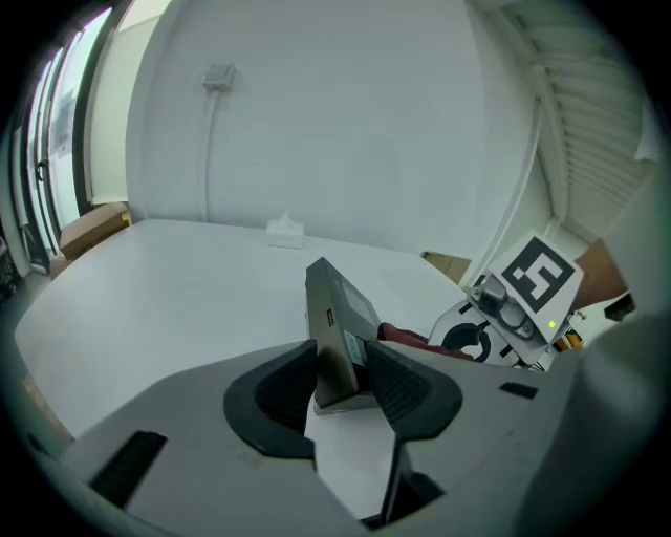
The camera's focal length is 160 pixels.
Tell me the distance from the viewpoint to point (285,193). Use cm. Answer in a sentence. From the viewpoint of this photo, point (285,193) is 49.9 cm away.
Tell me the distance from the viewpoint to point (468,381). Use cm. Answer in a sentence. From the viewpoint of this photo, point (468,381) is 4.0 cm away.
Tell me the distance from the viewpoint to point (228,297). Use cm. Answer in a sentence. From the viewpoint of this photo, point (228,297) is 23.6 cm away.
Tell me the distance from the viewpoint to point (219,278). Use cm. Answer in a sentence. From the viewpoint of this photo, point (219,278) is 26.4 cm away.
